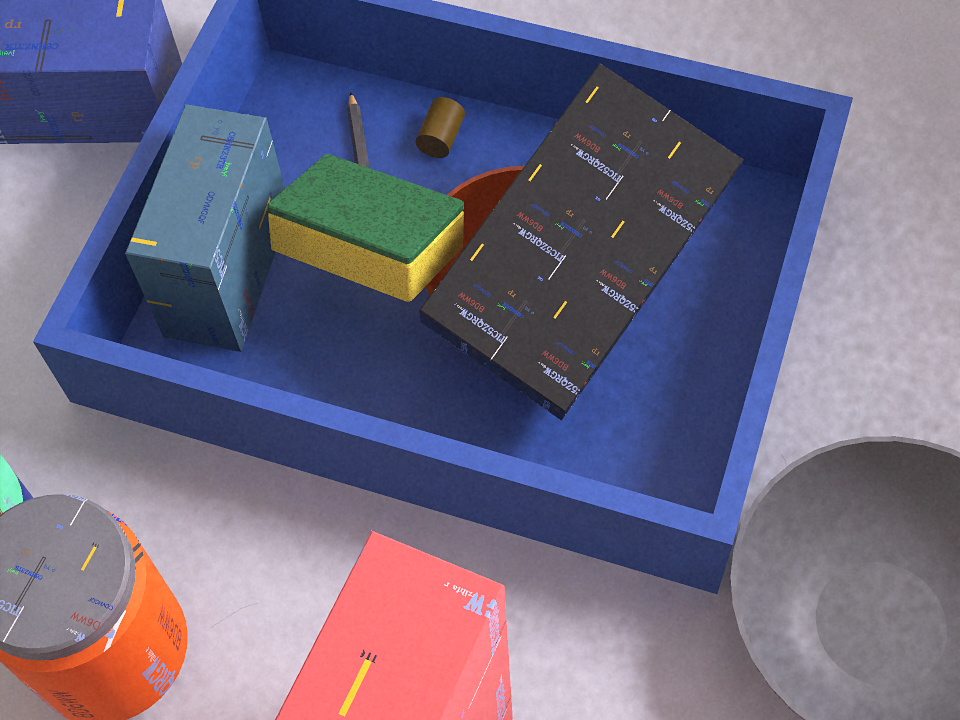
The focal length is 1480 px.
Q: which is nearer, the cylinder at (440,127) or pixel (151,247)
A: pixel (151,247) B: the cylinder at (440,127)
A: A
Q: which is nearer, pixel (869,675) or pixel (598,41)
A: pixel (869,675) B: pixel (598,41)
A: A
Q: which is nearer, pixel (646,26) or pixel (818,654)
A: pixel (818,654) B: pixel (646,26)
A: A
